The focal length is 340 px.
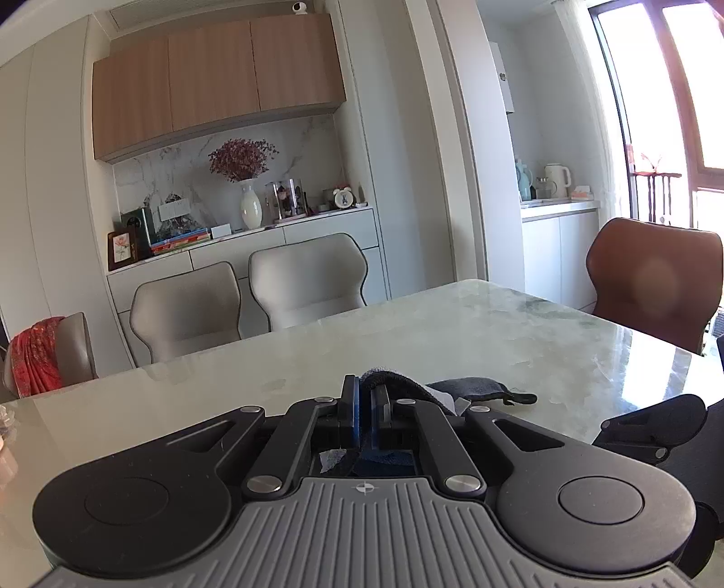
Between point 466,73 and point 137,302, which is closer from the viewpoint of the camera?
point 137,302

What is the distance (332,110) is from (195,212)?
90.0 centimetres

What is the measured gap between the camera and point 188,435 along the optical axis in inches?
3.02

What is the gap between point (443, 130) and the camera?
1.437 meters

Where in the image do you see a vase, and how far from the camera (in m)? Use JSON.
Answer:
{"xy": [251, 204], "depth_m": 1.467}

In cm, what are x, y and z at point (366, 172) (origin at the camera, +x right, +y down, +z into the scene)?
(2.0, -61.5, 146.9)

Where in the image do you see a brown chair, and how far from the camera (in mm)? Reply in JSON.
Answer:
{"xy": [652, 290], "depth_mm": 652}

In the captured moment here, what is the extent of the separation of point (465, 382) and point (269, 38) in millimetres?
1708

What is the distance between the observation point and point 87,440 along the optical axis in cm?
38.1

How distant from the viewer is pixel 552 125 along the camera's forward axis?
197.3 cm

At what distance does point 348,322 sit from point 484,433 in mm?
646

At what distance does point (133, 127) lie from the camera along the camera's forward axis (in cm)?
111.7

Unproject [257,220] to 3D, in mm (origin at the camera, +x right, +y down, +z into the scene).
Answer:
(-489, -396, 1489)

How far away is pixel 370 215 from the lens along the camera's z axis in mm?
1511

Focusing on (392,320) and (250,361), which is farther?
(392,320)

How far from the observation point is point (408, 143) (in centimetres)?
147.7

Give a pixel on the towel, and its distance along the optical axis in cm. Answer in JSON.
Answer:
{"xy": [471, 387], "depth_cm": 38.9}

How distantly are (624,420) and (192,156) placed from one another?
6.179 ft

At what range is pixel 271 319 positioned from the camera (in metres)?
1.251

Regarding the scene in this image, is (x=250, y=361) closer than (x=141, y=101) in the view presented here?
Yes
